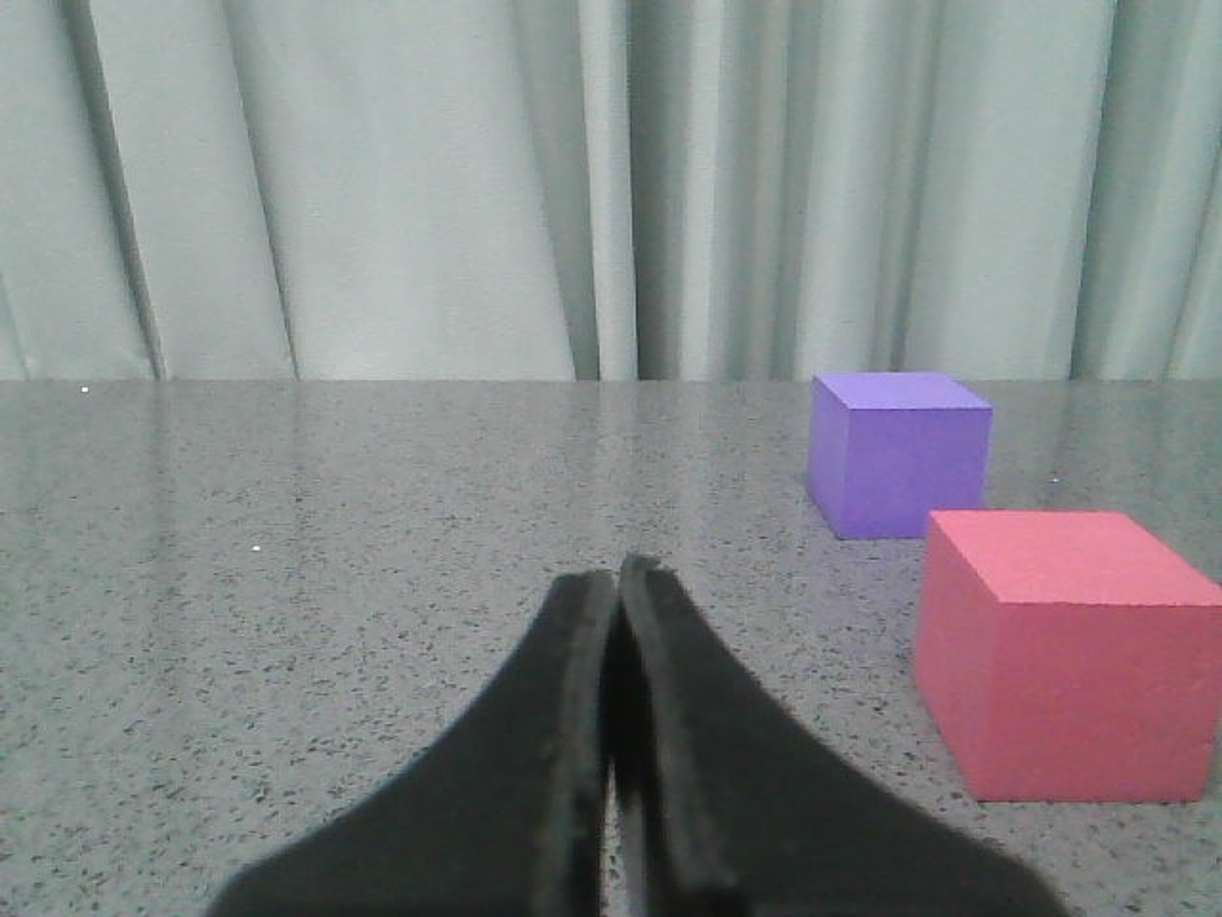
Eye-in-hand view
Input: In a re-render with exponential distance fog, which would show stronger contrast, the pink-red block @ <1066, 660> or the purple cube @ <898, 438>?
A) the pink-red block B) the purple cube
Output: A)
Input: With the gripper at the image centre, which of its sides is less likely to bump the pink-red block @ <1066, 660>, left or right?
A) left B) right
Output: A)
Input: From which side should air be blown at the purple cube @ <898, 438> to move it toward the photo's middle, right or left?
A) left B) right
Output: B)
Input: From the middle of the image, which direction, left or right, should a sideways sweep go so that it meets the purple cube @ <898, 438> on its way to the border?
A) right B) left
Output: A)
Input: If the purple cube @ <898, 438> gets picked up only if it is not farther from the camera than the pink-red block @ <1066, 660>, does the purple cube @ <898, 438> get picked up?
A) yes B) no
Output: B)
